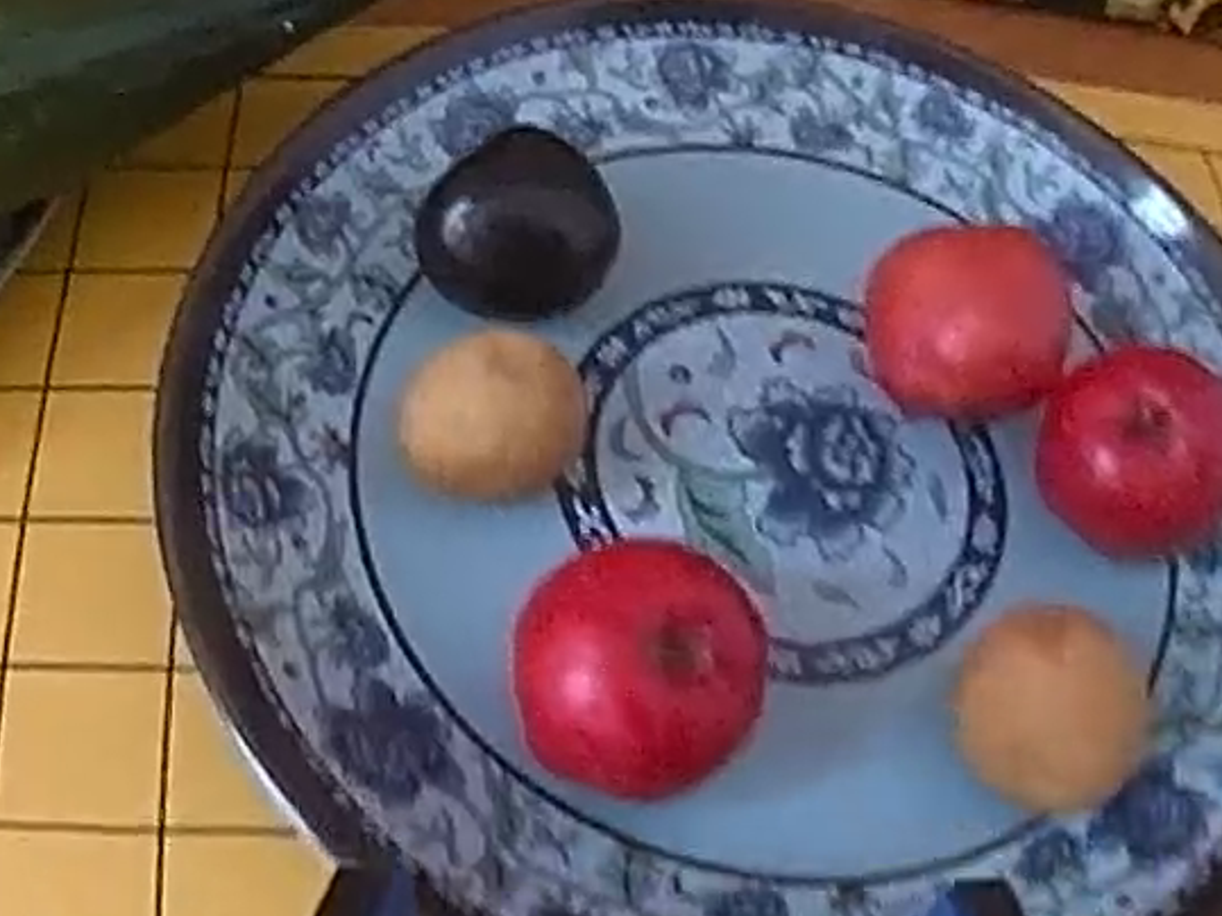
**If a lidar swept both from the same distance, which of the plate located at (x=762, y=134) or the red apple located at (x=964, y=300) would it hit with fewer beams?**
the red apple

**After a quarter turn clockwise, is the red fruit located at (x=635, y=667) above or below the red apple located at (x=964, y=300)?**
above

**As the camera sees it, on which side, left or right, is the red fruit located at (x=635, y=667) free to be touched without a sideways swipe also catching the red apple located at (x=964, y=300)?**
left

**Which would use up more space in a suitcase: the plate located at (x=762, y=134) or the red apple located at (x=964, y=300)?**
the plate

